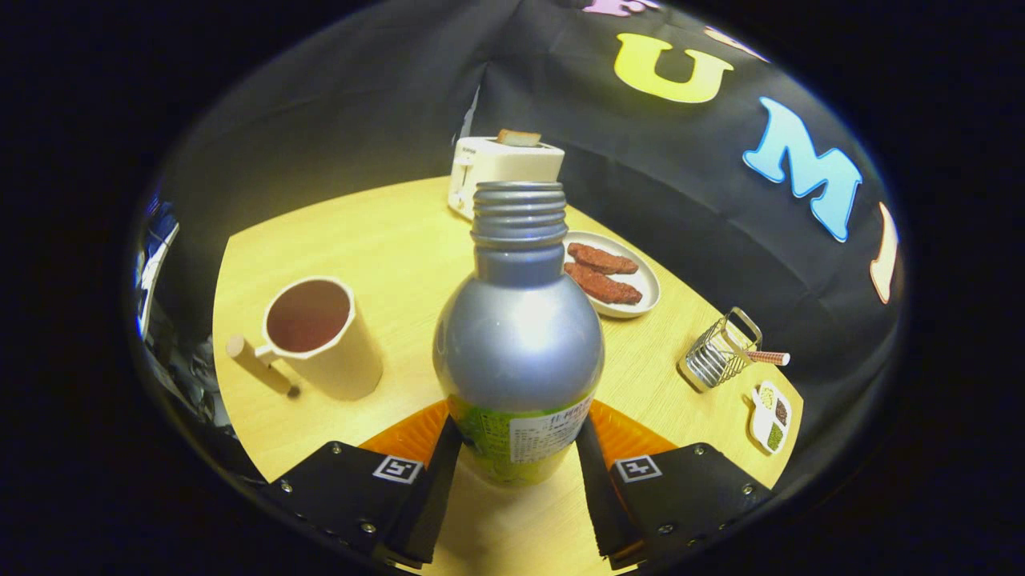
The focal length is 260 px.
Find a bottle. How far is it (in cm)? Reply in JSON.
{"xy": [517, 334], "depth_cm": 7.2}
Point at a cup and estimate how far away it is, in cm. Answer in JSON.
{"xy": [318, 338], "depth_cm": 20.5}
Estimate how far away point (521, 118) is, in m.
0.67
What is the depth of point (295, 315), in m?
0.17
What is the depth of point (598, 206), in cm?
64.2
